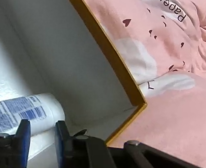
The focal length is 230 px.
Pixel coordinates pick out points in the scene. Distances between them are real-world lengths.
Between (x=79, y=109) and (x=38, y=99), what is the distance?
0.155 ft

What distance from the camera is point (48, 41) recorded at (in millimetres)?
238

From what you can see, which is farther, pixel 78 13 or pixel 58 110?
pixel 58 110

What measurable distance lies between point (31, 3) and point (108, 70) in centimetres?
10.9

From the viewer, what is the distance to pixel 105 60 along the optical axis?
199 mm

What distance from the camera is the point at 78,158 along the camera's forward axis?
9.4 centimetres

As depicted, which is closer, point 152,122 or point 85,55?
point 85,55

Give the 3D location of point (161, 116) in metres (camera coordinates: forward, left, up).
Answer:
(0.252, -0.066, -0.035)

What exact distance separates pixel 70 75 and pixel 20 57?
0.070 meters

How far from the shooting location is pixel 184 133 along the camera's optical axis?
0.753ft

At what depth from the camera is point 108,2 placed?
0.331 m

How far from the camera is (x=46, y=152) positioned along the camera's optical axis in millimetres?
237

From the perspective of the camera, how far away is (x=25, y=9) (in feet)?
0.779

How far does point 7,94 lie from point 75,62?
8.4 cm

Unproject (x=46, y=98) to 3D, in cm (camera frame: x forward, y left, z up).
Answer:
(23.9, 5.9, -1.5)

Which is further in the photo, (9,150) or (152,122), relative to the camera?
(152,122)

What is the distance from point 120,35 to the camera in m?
0.337
